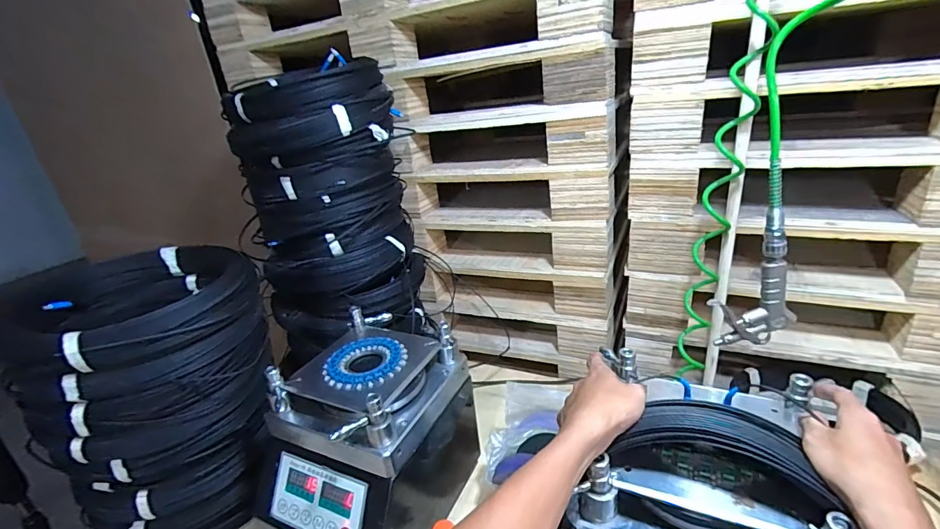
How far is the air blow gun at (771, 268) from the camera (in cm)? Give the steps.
Endpoints: (769, 206), (782, 329)
True size ~ 15.2 cm
Apparent size = sqrt((782 - 769)**2 + (329 - 206)**2) = 124 px
Focal length ~ 440 px
Depth = focal length * true size / apparent size = 440 * 15.2 / 124 = 53.9 cm
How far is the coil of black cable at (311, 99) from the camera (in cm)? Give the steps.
Endpoints: (229, 131), (383, 75)
True size ~ 34.4 cm
Apparent size = sqrt((383 - 229)**2 + (131 - 75)**2) = 164 px
Depth = focal length * true size / apparent size = 440 * 34.4 / 164 = 92.3 cm
